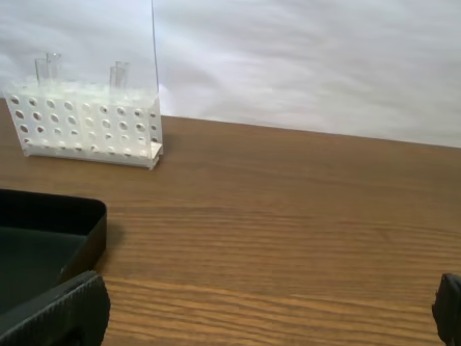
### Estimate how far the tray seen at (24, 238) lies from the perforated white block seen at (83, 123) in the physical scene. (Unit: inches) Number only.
7

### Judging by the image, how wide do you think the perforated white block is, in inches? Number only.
4

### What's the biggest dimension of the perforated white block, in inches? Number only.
8

